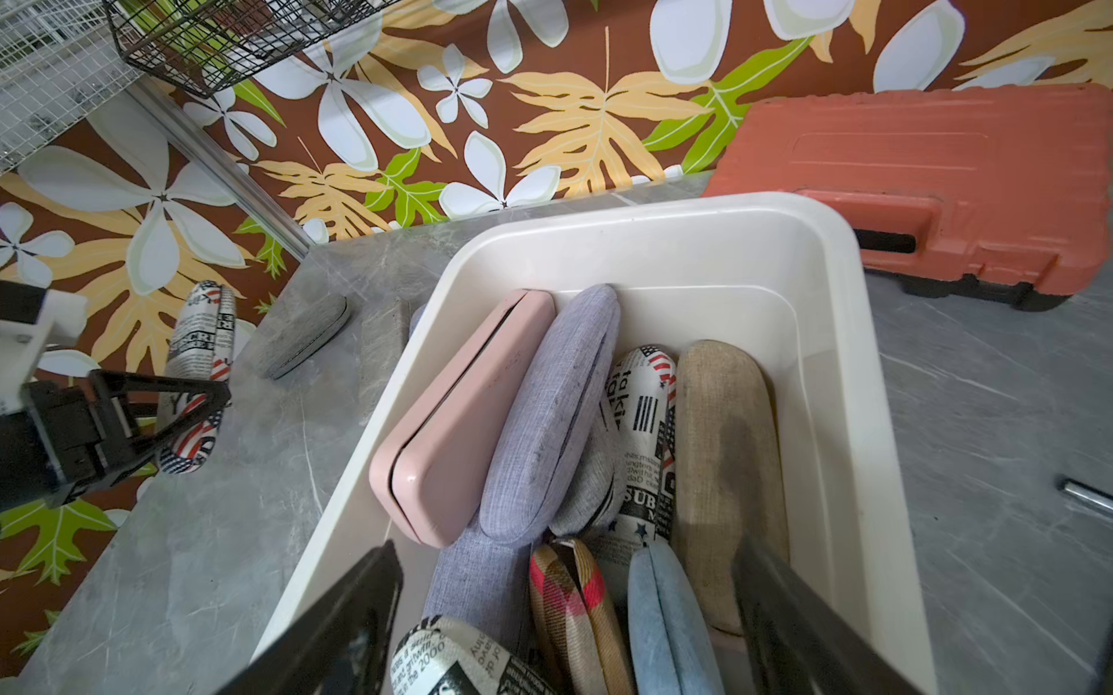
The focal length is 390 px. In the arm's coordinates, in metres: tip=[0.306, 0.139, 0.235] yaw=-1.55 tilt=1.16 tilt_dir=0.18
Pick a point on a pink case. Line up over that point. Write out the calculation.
Pink case: pixel (430, 461)
Going straight down, the gripper lands at: (631, 614)
Error right in the picture ≈ -0.080 m
Error up in the picture ≈ 0.055 m
Picture right, in the arm's axes = (cos(yaw), sin(yaw)) = (cos(-1.55), sin(-1.55)) = (0.021, -1.000)
Picture up, in the arm's axes = (-sin(yaw), cos(yaw)) = (1.000, 0.021)
Move = error right × picture right + error up × picture up = -0.080 × (0.021, -1.000) + 0.055 × (1.000, 0.021) = (0.053, 0.081) m
Target = tip + move = (0.306, 0.139) + (0.053, 0.081) = (0.359, 0.220) m
Length of the move = √(0.053² + 0.081²) = 0.097 m
Lined up before the move (within 0.02 m)? 0.097 ≥ 0.02, so no
